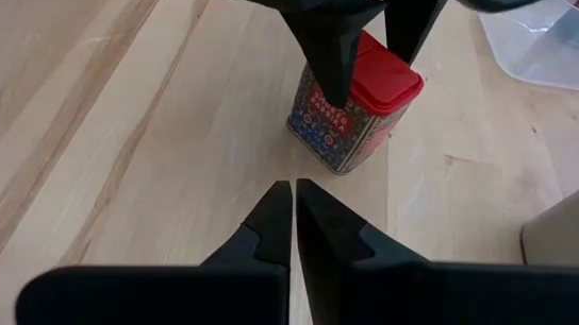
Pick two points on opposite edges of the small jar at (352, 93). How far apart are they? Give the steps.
Physical size ≈ 8.8 cm
Opposite edges: (307, 147), (388, 51)
Size in the image = sqrt((388 - 307)^2 + (147 - 51)^2) = 126 px
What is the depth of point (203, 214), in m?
0.230
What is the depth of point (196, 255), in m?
0.214
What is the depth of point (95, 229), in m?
0.216
